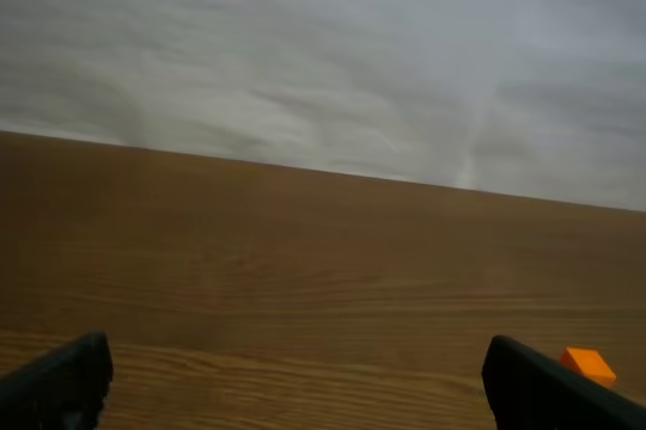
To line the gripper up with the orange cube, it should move 22 cm right and 17 cm down.
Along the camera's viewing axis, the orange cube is 31 cm out.
